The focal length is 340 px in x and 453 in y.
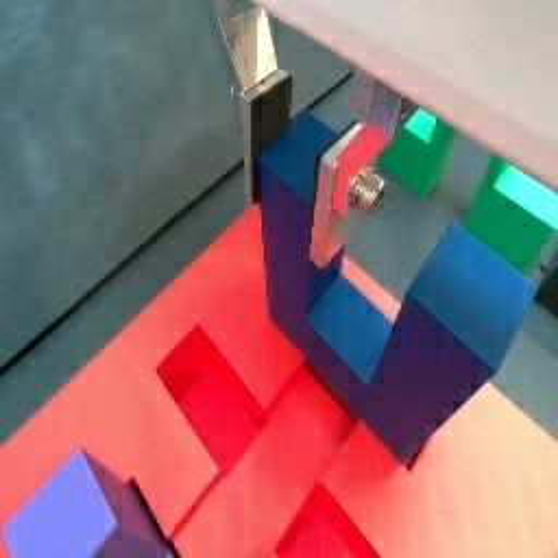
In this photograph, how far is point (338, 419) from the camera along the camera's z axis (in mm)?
198

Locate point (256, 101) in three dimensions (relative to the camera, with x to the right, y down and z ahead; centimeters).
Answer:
(-0.6, -5.2, 13.2)

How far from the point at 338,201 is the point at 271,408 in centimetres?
11.3

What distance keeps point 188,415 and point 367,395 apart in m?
0.127

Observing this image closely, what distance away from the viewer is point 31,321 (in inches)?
10.68

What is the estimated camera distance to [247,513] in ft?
0.581

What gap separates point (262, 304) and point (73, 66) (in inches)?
8.79

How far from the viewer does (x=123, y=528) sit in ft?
0.410

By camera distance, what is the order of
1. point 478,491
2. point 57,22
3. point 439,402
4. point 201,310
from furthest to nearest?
point 57,22, point 201,310, point 478,491, point 439,402

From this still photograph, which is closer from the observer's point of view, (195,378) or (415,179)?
(195,378)

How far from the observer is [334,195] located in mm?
119

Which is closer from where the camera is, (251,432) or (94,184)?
(251,432)

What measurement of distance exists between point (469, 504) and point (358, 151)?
0.475ft

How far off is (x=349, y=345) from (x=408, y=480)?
5.9 cm

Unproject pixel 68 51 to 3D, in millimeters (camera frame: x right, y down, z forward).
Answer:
(-169, -143, 279)

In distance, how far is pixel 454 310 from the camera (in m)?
0.111

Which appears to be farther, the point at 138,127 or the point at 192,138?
the point at 192,138

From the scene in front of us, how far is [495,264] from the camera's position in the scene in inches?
4.64

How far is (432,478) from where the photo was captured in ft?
0.566

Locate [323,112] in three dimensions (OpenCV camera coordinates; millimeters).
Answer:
(62, -153, 410)

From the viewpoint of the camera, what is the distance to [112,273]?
309mm

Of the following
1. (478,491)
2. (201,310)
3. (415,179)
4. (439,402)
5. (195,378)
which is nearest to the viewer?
(439,402)

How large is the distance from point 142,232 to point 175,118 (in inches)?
3.45
